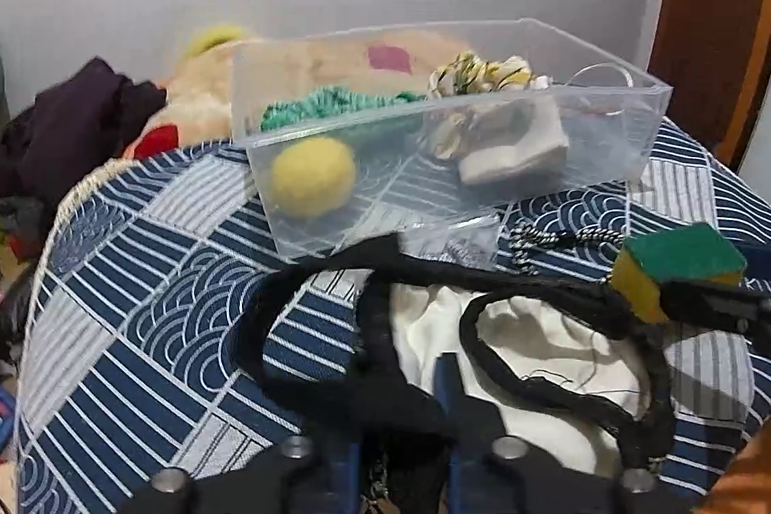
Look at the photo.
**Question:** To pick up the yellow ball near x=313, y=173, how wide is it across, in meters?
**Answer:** 0.039 meters.

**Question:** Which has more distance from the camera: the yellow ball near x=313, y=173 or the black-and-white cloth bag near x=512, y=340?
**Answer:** The yellow ball.

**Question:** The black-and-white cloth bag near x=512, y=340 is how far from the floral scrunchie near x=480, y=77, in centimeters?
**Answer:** 18.4 centimeters.

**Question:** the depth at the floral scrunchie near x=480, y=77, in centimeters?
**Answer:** 25.0 centimeters.

